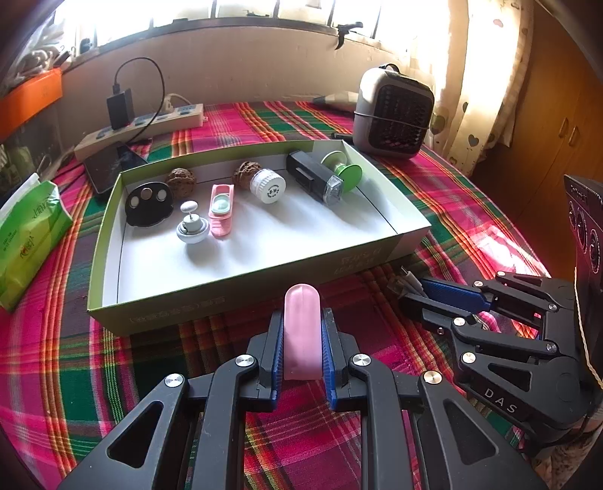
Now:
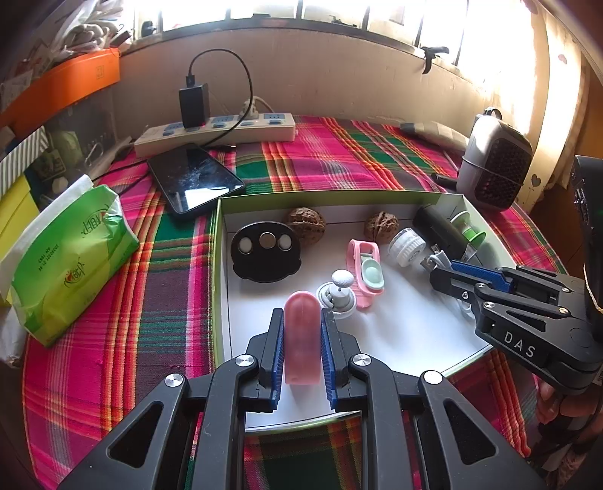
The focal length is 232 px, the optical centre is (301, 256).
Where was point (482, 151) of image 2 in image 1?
[369, 100]
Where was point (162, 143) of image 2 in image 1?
[96, 146]
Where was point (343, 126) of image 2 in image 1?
[253, 107]
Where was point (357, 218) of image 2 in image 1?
[231, 173]
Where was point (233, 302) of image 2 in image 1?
[126, 245]
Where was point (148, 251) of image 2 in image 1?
[78, 225]
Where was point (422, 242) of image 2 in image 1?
[278, 177]
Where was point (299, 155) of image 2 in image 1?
[201, 136]
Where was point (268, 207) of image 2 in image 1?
[156, 174]
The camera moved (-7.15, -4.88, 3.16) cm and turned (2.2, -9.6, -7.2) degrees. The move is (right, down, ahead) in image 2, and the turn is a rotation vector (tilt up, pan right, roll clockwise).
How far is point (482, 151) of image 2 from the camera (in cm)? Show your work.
In image 1: (369, 100)
Lens distortion: too large to triangulate
Estimated depth: about 19.8 cm
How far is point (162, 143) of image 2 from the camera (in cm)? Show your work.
In image 1: (96, 146)
Lens distortion: too large to triangulate
Estimated depth: about 26.9 cm
